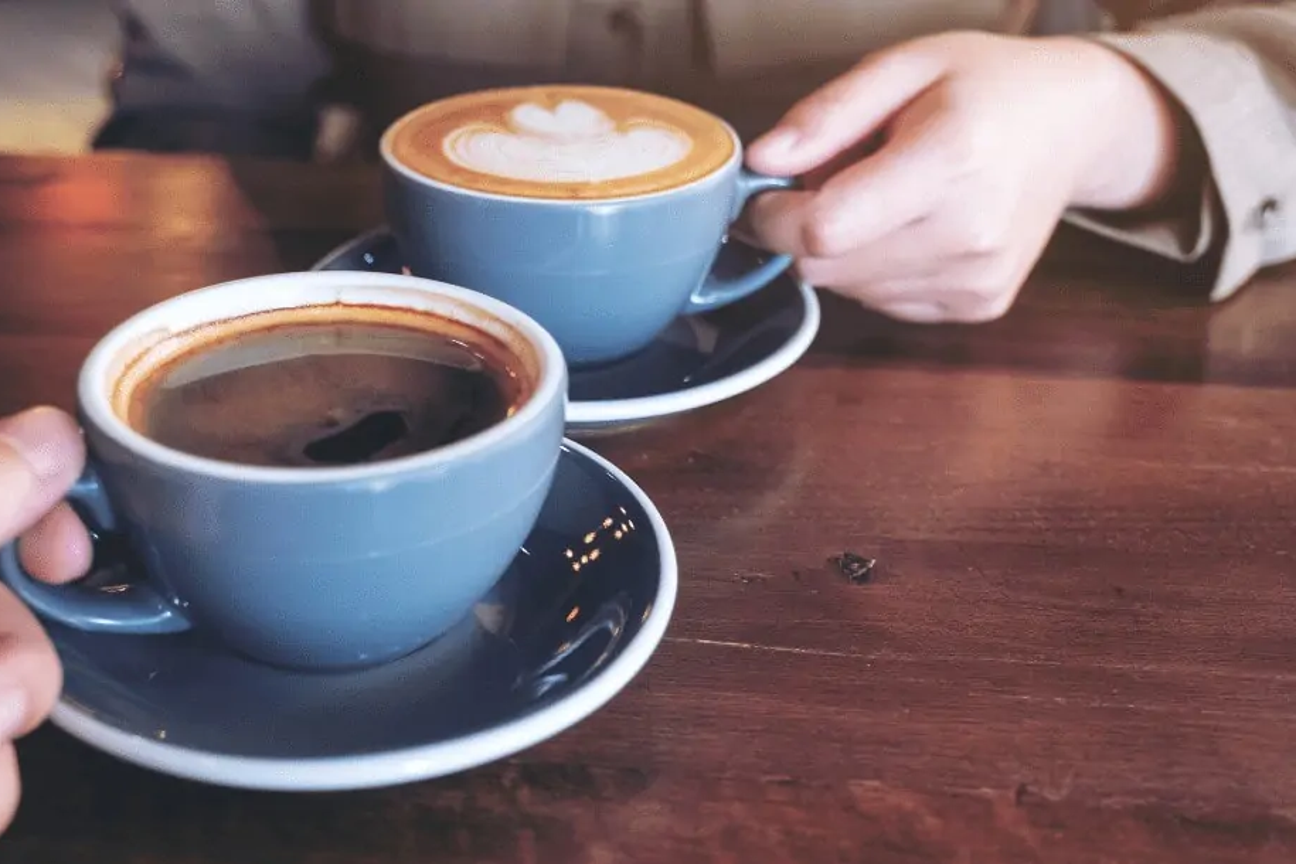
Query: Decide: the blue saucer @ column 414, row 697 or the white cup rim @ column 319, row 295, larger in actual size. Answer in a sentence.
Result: Going by longest dimension, the larger of the blue saucer @ column 414, row 697 and the white cup rim @ column 319, row 295 is the blue saucer.
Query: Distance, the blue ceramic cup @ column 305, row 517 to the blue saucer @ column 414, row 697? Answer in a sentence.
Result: Between the blue ceramic cup @ column 305, row 517 and the blue saucer @ column 414, row 697, the distance is 5.4 centimetres.
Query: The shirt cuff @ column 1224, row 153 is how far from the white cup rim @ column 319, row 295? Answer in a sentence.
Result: A string stretched from the white cup rim @ column 319, row 295 to the shirt cuff @ column 1224, row 153 would measure 33.6 centimetres.
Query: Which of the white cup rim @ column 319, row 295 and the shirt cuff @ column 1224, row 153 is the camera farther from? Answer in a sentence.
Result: Comparing how far the white cup rim @ column 319, row 295 and the shirt cuff @ column 1224, row 153 are from the camera, the farther is the shirt cuff.
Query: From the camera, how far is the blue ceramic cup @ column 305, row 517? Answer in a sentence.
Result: The z-distance from the camera to the blue ceramic cup @ column 305, row 517 is 36.2 centimetres.
